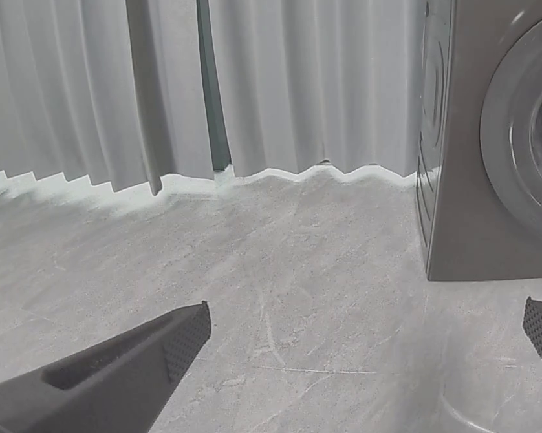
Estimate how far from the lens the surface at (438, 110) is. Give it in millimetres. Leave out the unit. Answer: 606
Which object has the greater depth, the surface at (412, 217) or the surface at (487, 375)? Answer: surface at (412, 217)
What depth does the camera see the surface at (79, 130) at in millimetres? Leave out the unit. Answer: 1203
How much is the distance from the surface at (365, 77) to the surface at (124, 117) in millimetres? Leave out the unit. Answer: 847
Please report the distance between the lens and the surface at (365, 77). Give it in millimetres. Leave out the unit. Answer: 1041
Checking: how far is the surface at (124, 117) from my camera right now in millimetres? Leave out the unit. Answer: 1134
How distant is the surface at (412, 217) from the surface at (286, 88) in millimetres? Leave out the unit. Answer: 606
